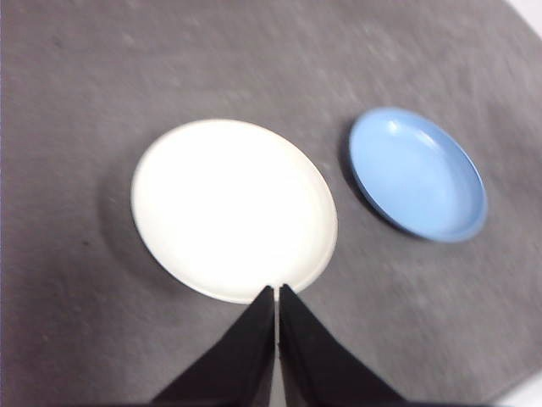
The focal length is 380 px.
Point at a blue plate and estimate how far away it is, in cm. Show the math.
Position in the image: (415, 174)
Endpoints: (359, 118), (475, 234)
Size in pixels = √((475 - 359)² + (234 - 118)²) = 164 px
Actual size ≈ 20.5 cm
Distance from the camera = focal length × actual size / size in pixels = 380 × 20.5 / 164 = 47.5 cm
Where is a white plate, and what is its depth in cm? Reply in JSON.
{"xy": [234, 211], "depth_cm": 39.4}
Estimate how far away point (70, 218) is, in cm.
33.5
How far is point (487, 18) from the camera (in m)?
0.90
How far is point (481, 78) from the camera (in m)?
0.73
